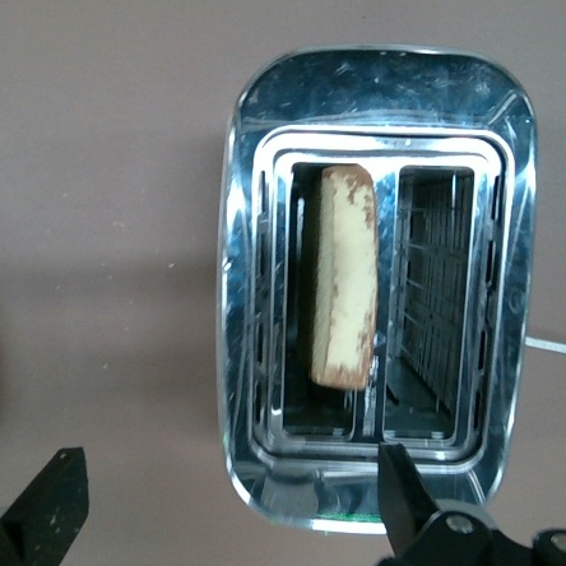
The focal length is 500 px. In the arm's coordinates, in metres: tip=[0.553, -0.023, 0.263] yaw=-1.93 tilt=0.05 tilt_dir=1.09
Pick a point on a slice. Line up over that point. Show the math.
Slice: at (348, 237)
Spot straight below the gripper: (251, 374)
Gap right in the image ≈ 0.043 m
Gap up in the image ≈ 0.070 m
Image right, in the arm's axes = (cos(yaw), sin(yaw)) = (cos(-1.93), sin(-1.93)) = (-0.352, -0.936)
Image up, in the arm's axes = (-sin(yaw), cos(yaw)) = (0.936, -0.352)
Move = gap right × image right + gap up × image up = 0.043 × (-0.352, -0.936) + 0.070 × (0.936, -0.352) = (0.050, -0.065) m
New position = tip + move = (0.553, -0.023) + (0.050, -0.065) = (0.603, -0.088) m
Length of the move = √(0.050² + (-0.065)²) = 0.082 m
Lined up before moving (within 0.02 m)? 0.082 ≥ 0.02, so no
